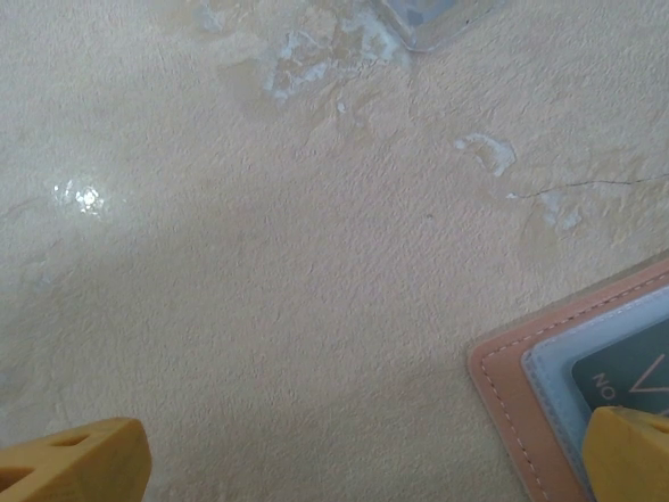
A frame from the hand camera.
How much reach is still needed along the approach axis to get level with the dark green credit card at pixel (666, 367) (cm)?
0.8 centimetres.
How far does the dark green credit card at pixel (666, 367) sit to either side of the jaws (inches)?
Right: 2.6 inches.
